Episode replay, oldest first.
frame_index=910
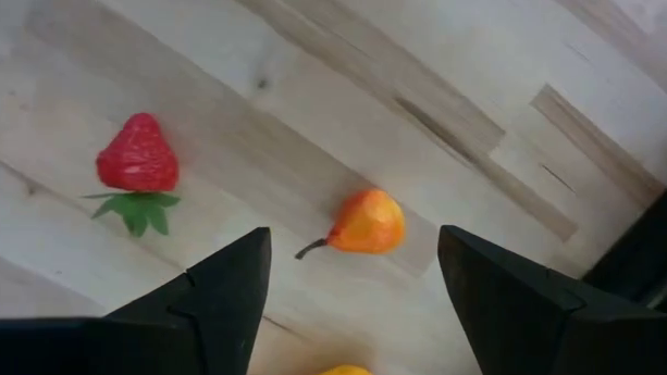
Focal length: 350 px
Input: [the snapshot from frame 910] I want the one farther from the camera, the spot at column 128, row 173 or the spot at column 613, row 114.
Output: spot at column 613, row 114
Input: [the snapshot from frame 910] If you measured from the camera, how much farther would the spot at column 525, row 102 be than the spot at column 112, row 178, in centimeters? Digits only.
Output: 2.9
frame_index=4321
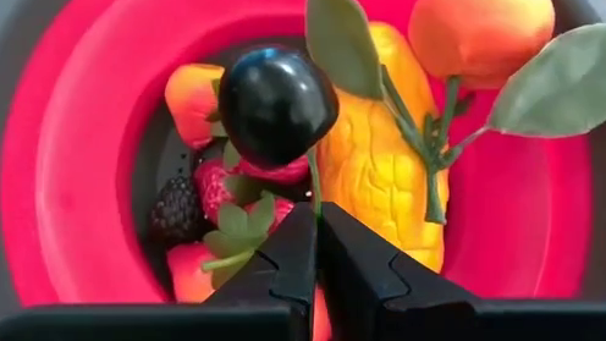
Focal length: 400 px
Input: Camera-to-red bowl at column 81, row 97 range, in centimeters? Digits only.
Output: 13.2
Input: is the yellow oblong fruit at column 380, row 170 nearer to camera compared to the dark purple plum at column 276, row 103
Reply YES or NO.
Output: NO
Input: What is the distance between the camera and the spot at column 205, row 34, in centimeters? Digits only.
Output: 16.1
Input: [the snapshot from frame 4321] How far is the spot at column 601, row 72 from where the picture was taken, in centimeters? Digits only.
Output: 11.6
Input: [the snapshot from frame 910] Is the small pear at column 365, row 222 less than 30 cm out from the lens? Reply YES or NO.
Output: YES
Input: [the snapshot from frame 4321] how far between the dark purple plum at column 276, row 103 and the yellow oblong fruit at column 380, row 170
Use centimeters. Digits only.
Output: 5.6
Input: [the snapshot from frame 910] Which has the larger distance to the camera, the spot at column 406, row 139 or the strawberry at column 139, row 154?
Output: spot at column 406, row 139
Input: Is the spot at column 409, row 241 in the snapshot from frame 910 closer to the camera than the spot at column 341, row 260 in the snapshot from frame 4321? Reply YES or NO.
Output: NO
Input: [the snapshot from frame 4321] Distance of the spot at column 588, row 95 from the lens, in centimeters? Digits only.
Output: 11.7
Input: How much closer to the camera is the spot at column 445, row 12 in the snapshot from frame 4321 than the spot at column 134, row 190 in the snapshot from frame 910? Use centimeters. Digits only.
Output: 2.2
